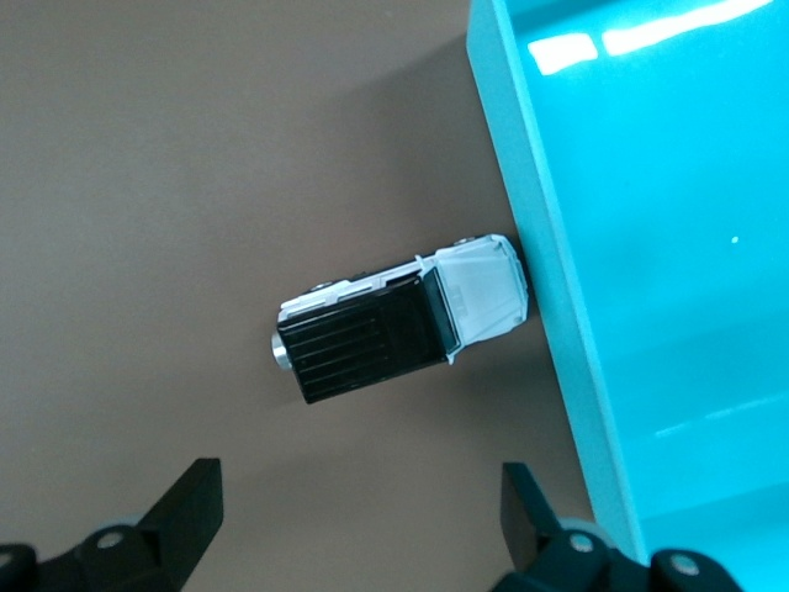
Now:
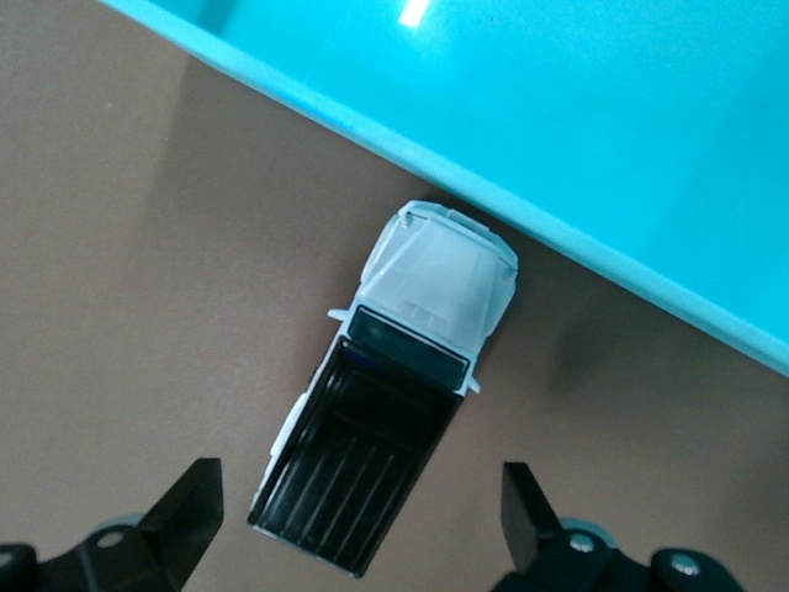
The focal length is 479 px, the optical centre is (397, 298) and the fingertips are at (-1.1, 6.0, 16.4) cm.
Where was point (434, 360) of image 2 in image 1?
[447, 329]
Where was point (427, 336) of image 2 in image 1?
[452, 313]
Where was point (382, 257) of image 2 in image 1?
[467, 253]
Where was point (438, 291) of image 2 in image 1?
[478, 296]
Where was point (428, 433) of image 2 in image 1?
[414, 362]
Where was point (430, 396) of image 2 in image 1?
[433, 345]
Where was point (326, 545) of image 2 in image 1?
[307, 372]
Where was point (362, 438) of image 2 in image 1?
[382, 335]
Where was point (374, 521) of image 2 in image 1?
[345, 381]
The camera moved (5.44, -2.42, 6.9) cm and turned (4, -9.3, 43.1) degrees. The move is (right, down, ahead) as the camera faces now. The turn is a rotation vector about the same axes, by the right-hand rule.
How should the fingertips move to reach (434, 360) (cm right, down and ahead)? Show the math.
In image 1: (447, 329)
Lens distortion: small
Corrected for the turn = (447, 329) rotated by (-4, 9.3, -43.1) degrees = (541, 288)
Disparity in x = 541 - 434 = 107 px
Pixels from centre = 541 - 397 = 144 px
Depth = (focal length * move right - pixels from centre * move ahead) / disparity = (479 * 5.44 - 144 * 6.9) / 107 = (2605.76 - 993.6) / 107 = 1612.16 / 107 = 15.1 cm
Right of the camera = (x - centre x) * depth / focal length = (434 - 397) * 15.1 / 479 = 1.2 cm
Down from the camera = (y - centre y) * depth / focal length = (360 - 298) * 15.1 / 479 = 2.0 cm
From the fingertips = (right, down, depth) - fingertips = (1.2, 2.0, 15.1) - (-1.1, 6.0, 16.4) = (2.3, -4.0, -1.3) cm
Between the fingers? no
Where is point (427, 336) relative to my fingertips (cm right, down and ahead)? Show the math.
In image 1: (452, 313)
Lens distortion: small
Corrected for the turn = (452, 313) rotated by (-4, 9.3, -43.1) degrees = (533, 273)
Disparity in x = 533 - 427 = 106 px
Pixels from centre = 533 - 397 = 136 px
Depth = (focal length * move right - pixels from centre * move ahead) / disparity = (479 * 5.44 - 136 * 6.9) / 106 = (2605.76 - 938.4) / 106 = 1667.36 / 106 = 15.7 cm
Right of the camera = (x - centre x) * depth / focal length = (427 - 397) * 15.7 / 479 = 1.0 cm
Down from the camera = (y - centre y) * depth / focal length = (336 - 298) * 15.7 / 479 = 1.2 cm
From the fingertips = (right, down, depth) - fingertips = (1.0, 1.2, 15.7) - (-1.1, 6.0, 16.4) = (2.1, -4.8, -0.7) cm
Between the fingers? no
